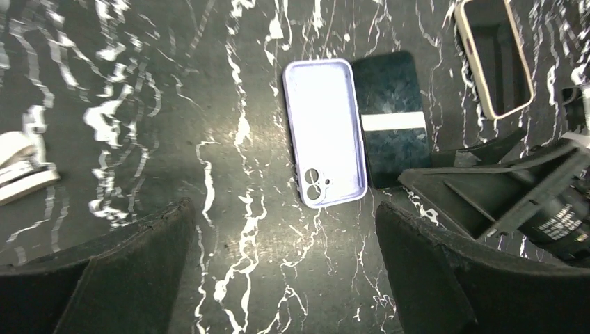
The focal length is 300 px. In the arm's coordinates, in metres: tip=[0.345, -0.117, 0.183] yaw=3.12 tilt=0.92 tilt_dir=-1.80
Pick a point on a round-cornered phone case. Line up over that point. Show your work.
Round-cornered phone case: at (325, 133)
Spot straight below the gripper: (244, 189)
Gap right in the picture ~ 0.085 m
Gap up in the picture ~ 0.059 m
Picture right, in the arm's axes = (cos(yaw), sin(yaw)) = (cos(3.12), sin(3.12)) = (-1.000, 0.022)
Picture up, in the arm's axes = (-sin(yaw), cos(yaw)) = (-0.022, -1.000)
Move = gap right * picture right + gap up * picture up = 0.085 * (-1.000, 0.022) + 0.059 * (-0.022, -1.000) = (-0.086, -0.057) m
Target = tip + move = (0.345, -0.117) + (-0.086, -0.057) = (0.259, -0.174) m
Distance to move = sqrt((-0.086)**2 + (-0.057)**2) = 0.103 m
Already lined up (within 0.02 m)? 0.103 >= 0.02, so no
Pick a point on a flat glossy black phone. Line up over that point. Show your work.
Flat glossy black phone: at (391, 119)
Spot straight below the gripper: (244, 189)
Gap right in the picture ~ 0.162 m
Gap up in the picture ~ 0.078 m
Picture right, in the arm's axes = (cos(yaw), sin(yaw)) = (cos(3.12), sin(3.12)) = (-1.000, 0.022)
Picture up, in the arm's axes = (-sin(yaw), cos(yaw)) = (-0.022, -1.000)
Move = gap right * picture right + gap up * picture up = 0.162 * (-1.000, 0.022) + 0.078 * (-0.022, -1.000) = (-0.164, -0.074) m
Target = tip + move = (0.345, -0.117) + (-0.164, -0.074) = (0.181, -0.191) m
Distance to move = sqrt((-0.164)**2 + (-0.074)**2) = 0.180 m
Already lined up (within 0.02 m)? 0.180 >= 0.02, so no
